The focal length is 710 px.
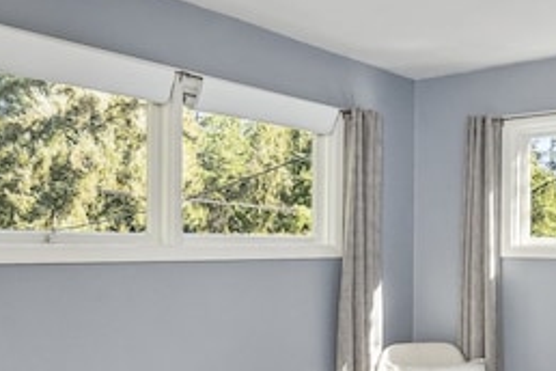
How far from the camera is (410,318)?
437 centimetres

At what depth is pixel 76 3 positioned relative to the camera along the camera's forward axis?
2.86 metres

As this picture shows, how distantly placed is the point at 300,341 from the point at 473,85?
1.86 metres

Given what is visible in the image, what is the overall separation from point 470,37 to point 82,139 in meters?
1.93

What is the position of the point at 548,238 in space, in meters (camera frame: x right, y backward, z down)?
(1.55, -3.94, 0.30)

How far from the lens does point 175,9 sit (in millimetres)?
3210

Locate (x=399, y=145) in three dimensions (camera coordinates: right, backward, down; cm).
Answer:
(76, -436, -24)

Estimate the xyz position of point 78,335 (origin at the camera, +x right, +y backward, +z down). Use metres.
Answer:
(-0.76, -2.76, 0.58)

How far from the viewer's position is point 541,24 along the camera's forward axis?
11.0 ft

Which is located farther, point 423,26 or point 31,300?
point 423,26

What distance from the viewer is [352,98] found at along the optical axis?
405cm

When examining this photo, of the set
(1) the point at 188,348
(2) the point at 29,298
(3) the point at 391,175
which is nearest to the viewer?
(2) the point at 29,298

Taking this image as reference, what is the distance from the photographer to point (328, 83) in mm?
3927

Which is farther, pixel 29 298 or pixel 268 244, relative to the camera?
pixel 268 244

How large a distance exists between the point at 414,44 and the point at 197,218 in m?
1.45

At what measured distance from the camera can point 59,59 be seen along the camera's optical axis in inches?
107

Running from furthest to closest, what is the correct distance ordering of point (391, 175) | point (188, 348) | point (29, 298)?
point (391, 175)
point (188, 348)
point (29, 298)

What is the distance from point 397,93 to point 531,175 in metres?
0.95

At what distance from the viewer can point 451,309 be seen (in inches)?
164

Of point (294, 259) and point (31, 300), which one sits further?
point (294, 259)

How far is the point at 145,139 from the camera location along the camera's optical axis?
3165mm

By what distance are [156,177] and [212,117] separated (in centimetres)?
44

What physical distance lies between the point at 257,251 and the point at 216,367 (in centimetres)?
59
